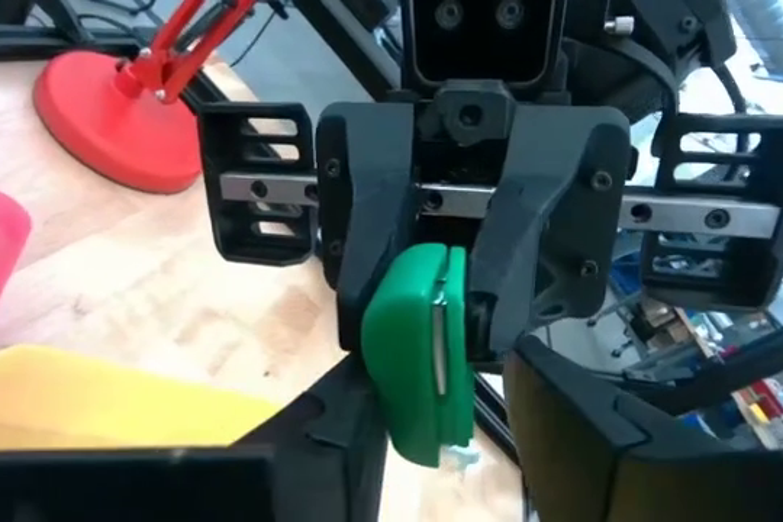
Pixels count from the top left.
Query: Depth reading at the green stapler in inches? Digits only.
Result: 2.8
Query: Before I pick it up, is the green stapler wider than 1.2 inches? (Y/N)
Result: N
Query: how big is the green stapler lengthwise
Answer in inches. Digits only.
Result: 1.6
